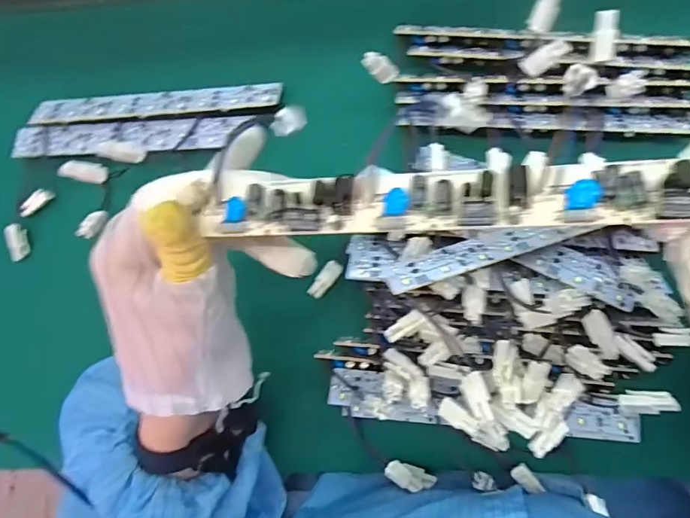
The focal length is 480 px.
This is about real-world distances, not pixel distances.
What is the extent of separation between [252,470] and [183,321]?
144 millimetres

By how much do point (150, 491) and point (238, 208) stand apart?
179mm

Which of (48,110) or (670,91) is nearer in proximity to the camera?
(670,91)

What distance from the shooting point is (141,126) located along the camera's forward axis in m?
0.373

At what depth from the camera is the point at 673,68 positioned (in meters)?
0.297

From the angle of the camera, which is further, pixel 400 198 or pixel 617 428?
pixel 617 428

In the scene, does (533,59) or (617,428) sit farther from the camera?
(617,428)

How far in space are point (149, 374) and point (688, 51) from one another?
367 millimetres

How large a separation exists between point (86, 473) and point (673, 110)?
1.362 ft

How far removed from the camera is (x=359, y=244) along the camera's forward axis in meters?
0.333

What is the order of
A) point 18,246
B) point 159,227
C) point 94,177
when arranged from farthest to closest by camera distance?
point 18,246, point 94,177, point 159,227

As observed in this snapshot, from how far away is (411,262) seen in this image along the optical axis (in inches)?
11.00

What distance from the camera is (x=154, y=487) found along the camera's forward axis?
272mm

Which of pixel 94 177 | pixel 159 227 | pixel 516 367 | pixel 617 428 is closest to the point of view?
pixel 159 227

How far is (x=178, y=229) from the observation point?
0.178 m

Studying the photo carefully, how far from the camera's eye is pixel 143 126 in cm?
37.3

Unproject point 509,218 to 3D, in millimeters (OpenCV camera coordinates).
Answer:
(58, -14, 166)

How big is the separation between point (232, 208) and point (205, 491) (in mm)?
182

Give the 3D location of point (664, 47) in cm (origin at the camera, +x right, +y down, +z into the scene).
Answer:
(20.6, -13.6, 29.8)

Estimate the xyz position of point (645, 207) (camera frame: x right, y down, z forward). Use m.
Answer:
(0.100, -0.017, 0.154)

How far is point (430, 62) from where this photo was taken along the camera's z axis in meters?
0.329

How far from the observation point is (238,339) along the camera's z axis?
0.246 m

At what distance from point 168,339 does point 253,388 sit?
0.064 meters
